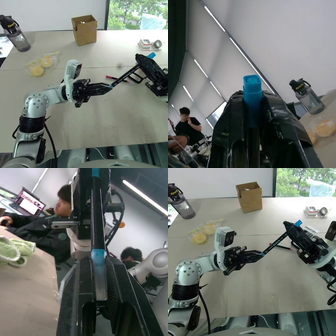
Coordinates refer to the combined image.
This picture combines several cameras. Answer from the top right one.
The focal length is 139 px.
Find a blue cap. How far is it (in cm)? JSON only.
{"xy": [252, 86], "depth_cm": 7.7}
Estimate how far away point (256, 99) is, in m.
0.080
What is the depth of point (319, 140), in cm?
46.1
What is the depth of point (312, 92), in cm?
65.5
